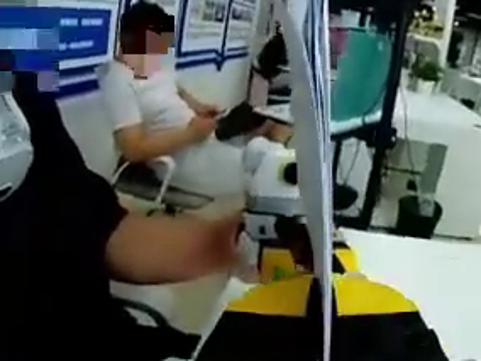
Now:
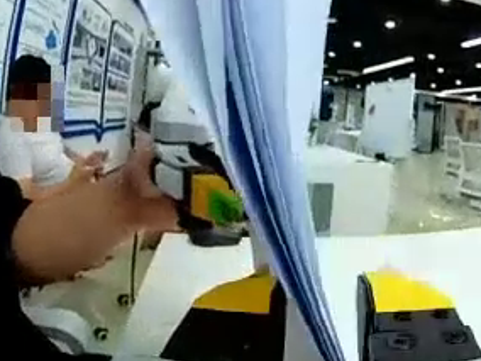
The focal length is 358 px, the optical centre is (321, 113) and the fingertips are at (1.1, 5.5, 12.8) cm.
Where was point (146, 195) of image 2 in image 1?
[228, 251]
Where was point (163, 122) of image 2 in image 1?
[253, 195]
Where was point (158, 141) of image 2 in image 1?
[247, 208]
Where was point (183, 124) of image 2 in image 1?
[270, 197]
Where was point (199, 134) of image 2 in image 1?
[287, 205]
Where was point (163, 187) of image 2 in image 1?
[242, 252]
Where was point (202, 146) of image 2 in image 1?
[291, 216]
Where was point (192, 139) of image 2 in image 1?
[278, 211]
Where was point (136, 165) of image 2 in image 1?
[225, 225]
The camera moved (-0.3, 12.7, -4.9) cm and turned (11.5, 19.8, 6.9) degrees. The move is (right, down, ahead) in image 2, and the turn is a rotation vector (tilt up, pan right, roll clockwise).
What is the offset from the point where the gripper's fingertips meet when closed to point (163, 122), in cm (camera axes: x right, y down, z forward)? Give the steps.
Match in image 1: (253, 195)
Lens distortion: significant, but it mostly cancels in the depth
Corrected for the turn = (253, 195) rotated by (-11.5, -19.8, -6.9) degrees = (116, 312)
Parallax in y = 312 - 122 = 190 px
Pixels from centre = 312 - 113 = 199 px
Depth = (focal length × move down - pixels from centre × move ahead) / parallax = (358 × 12.7 - 199 × (-4.9)) / 190 = (4546.6 - (-975.1)) / 190 = 5521.7 / 190 = 29.1 cm
Right of the camera ≈ -13.8 cm
Down from the camera ≈ 0.8 cm
From the fingertips = (right, down, depth) - fingertips = (-13.8, 0.8, 29.1) - (1.1, 5.5, 12.8) = (-14.9, -4.7, 16.3) cm
Is that point where the fingertips would close? no
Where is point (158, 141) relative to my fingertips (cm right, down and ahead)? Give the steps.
Match in image 1: (247, 208)
Lens distortion: significant, but it mostly cancels in the depth
Corrected for the turn = (247, 208) rotated by (-11.5, -19.8, -6.9) degrees = (109, 332)
Parallax in y = 332 - 141 = 191 px
Pixels from centre = 332 - 113 = 219 px
Depth = (focal length × move down - pixels from centre × move ahead) / parallax = (358 × 12.7 - 219 × (-4.9)) / 191 = (4546.6 - (-1073.1)) / 191 = 5619.7 / 191 = 29.4 cm
Right of the camera ≈ -14.5 cm
Down from the camera ≈ 2.5 cm
From the fingertips = (right, down, depth) - fingertips = (-14.5, 2.5, 29.4) - (1.1, 5.5, 12.8) = (-15.6, -3.0, 16.6) cm
Is that point where the fingertips would close? no
